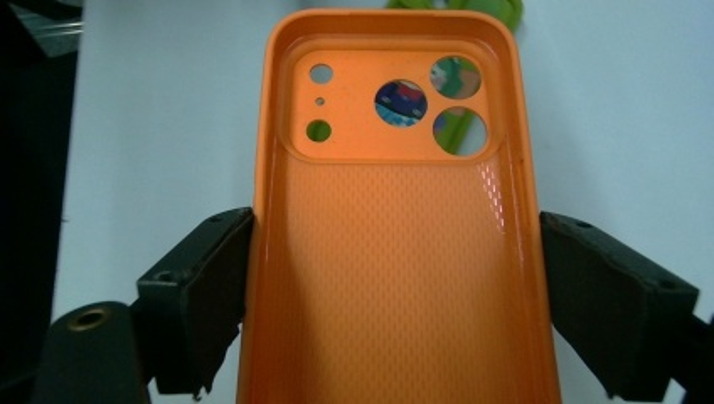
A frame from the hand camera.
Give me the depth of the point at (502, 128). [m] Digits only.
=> 0.097
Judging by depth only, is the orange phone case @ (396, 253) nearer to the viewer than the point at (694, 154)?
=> yes
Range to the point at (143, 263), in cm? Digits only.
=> 17.7
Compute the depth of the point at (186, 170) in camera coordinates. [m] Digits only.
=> 0.194
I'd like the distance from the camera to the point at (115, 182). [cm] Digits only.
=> 19.2
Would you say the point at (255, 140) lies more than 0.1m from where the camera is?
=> yes
